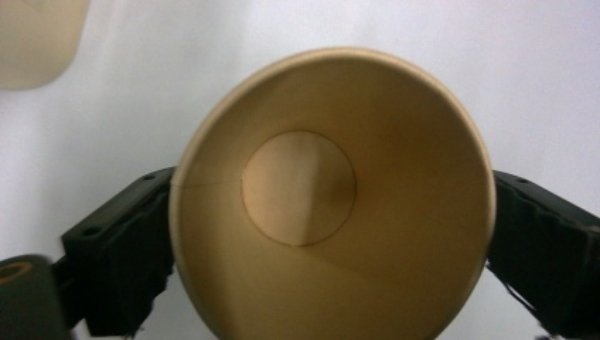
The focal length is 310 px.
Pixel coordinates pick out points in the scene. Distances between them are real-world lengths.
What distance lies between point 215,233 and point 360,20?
0.406 feet

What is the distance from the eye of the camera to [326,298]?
0.294 ft

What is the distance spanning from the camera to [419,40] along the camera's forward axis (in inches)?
6.04

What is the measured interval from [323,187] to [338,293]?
0.060 m

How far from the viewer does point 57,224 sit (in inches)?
5.27

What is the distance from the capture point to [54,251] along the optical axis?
5.27 inches

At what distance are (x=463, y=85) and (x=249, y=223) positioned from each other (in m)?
0.127

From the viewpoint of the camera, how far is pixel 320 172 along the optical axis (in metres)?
0.143

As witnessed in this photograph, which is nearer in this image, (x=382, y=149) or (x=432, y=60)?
(x=382, y=149)

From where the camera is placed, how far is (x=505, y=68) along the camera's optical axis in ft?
0.524

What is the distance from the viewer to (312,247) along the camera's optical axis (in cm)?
13.9

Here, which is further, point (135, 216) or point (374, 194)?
point (374, 194)

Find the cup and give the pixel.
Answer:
(333, 197)

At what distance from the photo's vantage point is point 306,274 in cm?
10.5

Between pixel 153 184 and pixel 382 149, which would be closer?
pixel 153 184

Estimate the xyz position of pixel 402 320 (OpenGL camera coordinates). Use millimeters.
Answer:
(25, -37, -76)

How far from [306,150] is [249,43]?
0.057 metres

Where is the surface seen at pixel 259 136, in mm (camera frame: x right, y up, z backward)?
(-15, 12, -111)
